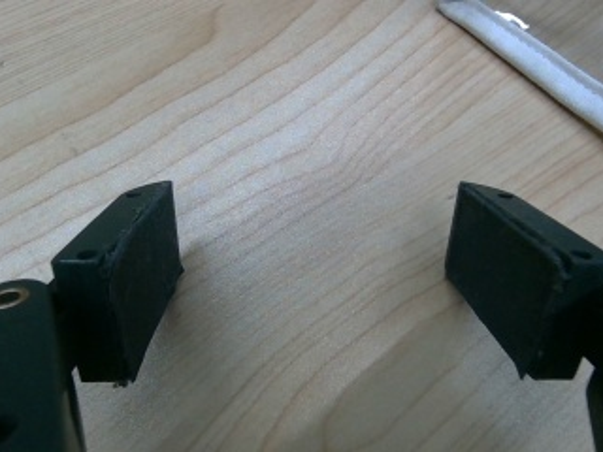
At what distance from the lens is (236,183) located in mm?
111

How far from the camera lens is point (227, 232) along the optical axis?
0.105m

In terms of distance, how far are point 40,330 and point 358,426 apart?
65 mm

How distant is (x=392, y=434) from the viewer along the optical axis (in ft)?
0.286

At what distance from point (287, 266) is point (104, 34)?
0.329 feet

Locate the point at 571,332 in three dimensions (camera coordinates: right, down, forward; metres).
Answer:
(0.040, 0.016, 0.062)

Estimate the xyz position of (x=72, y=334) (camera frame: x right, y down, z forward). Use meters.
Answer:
(-0.038, 0.018, 0.066)

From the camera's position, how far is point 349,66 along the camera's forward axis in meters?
0.130

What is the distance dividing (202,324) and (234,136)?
54 mm

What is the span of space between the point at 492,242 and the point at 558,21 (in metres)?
0.114

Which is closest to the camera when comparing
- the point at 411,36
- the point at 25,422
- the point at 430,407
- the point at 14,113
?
the point at 25,422

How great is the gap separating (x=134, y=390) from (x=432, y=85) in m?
0.119

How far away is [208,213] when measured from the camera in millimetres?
107

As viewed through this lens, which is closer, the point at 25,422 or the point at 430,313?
the point at 25,422

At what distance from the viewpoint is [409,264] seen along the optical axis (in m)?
0.104

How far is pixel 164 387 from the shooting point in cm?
8.9

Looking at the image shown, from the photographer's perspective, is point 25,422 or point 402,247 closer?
point 25,422

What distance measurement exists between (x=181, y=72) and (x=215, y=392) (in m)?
0.095

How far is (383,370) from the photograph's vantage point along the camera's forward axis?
0.093 meters

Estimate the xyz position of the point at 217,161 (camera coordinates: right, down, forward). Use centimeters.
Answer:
(-2.4, -1.8, 11.4)

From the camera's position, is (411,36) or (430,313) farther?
(411,36)

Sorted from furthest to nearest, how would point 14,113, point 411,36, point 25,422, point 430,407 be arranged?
point 411,36
point 14,113
point 430,407
point 25,422

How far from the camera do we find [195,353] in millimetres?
92
